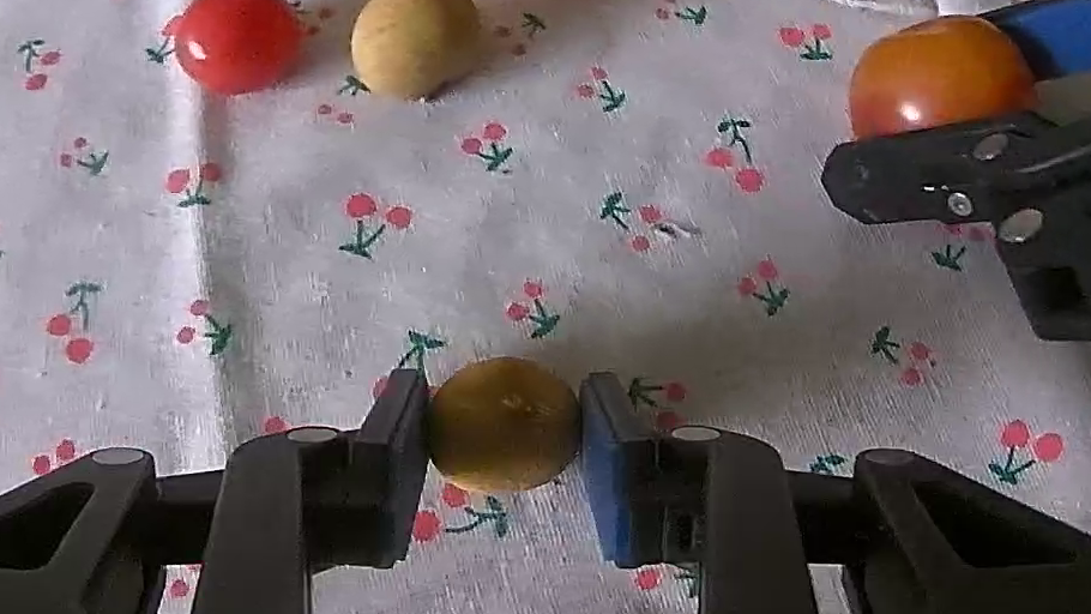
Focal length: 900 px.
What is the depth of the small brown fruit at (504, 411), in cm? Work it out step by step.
Physical span ≈ 2.2 cm
Edges: (504, 357), (504, 494)
Span in the image = 494 - 357 = 137 px
Depth = focal length * physical span / span in the image = 900 * 2.2 / 137 = 14.5 cm
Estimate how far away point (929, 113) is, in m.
0.165
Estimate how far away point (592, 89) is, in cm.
20.7
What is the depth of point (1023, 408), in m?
0.162
